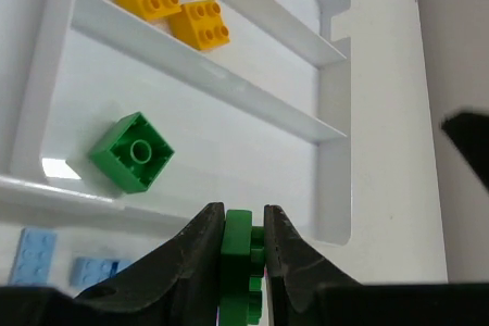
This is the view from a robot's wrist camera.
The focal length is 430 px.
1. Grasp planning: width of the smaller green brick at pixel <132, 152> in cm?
approximately 3.5 cm
